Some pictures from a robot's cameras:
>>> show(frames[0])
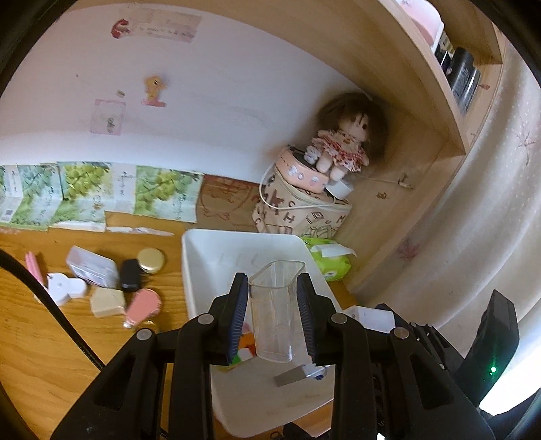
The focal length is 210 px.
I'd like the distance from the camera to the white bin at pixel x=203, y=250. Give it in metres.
0.362m
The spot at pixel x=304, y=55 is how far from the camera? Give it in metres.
0.314m
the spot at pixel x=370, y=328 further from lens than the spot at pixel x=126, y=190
no
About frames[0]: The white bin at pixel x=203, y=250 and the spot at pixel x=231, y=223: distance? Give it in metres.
0.159m
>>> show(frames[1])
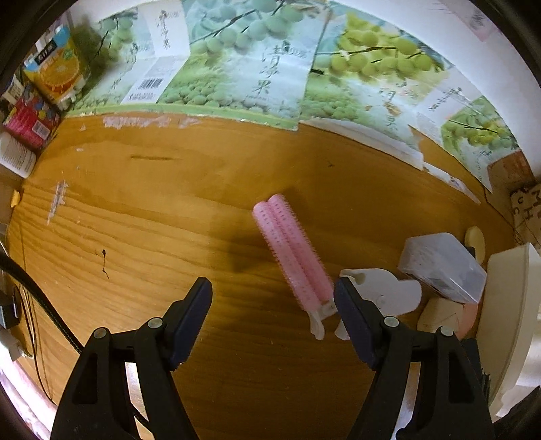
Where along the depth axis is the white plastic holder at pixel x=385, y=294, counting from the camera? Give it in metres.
0.135m
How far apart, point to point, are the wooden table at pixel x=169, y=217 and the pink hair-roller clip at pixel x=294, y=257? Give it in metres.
0.100m
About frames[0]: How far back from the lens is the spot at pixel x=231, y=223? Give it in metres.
0.510m
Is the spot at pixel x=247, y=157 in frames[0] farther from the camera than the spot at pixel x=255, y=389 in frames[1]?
yes
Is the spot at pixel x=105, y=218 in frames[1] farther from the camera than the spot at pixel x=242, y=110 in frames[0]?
no
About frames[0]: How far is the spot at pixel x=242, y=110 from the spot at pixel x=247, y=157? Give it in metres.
0.111m
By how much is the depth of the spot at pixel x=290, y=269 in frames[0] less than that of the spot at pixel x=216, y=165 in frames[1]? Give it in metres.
0.025m
